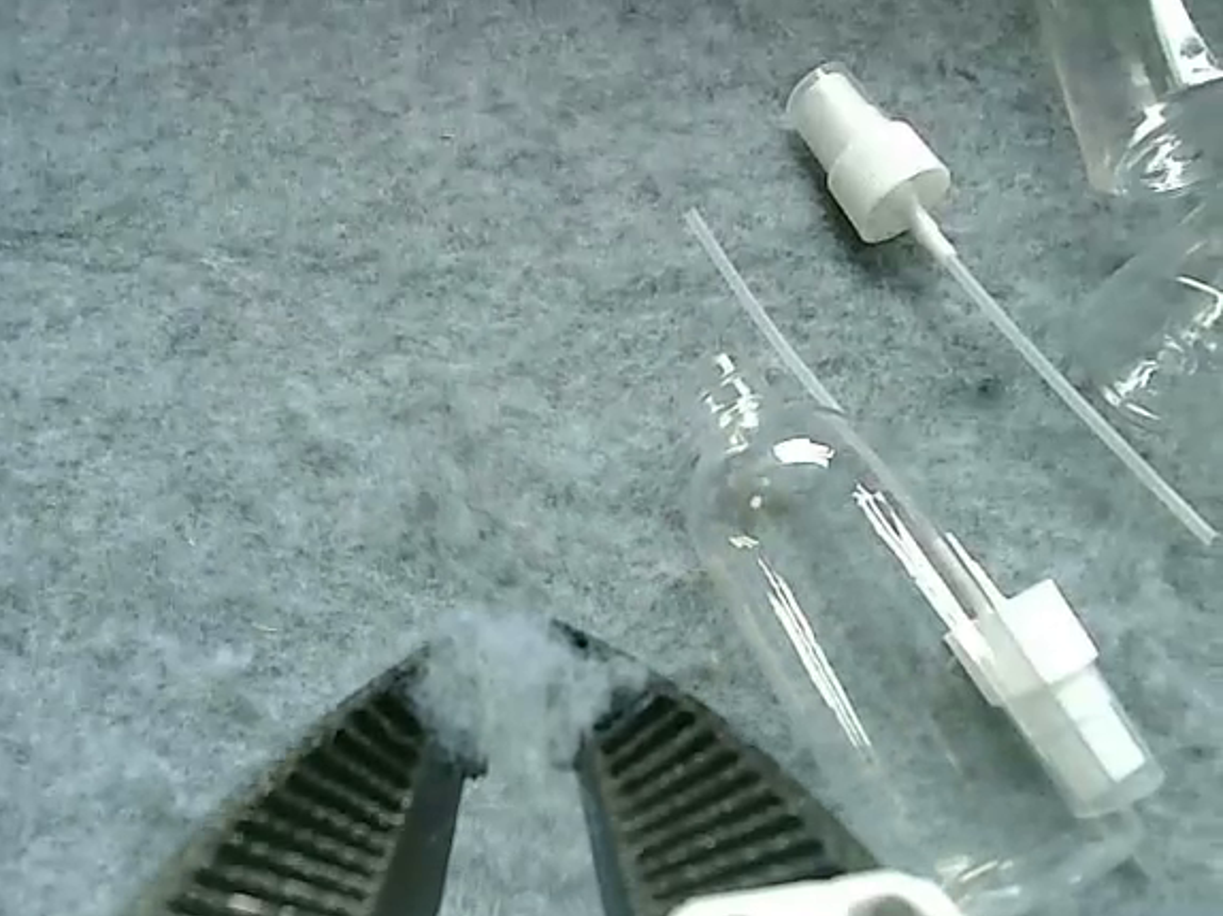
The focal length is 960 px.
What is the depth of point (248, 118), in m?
0.254
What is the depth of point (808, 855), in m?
0.088
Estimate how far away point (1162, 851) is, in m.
0.188
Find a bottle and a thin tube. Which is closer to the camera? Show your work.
Bottle: pixel (983, 761), depth ≈ 19.3 cm
Thin tube: pixel (927, 231), depth ≈ 22.7 cm
Compare the depths: 19.3 < 22.7
Closer: bottle
